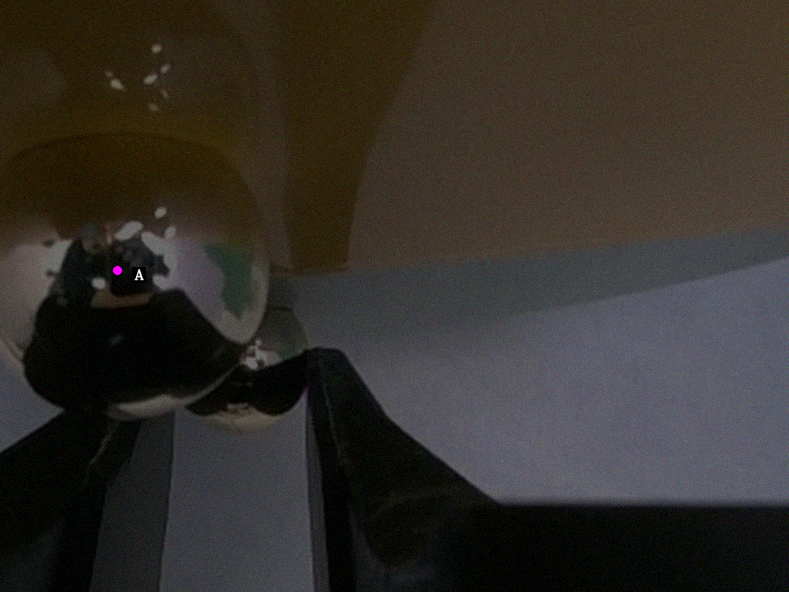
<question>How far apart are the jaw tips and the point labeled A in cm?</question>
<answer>7.0 cm</answer>
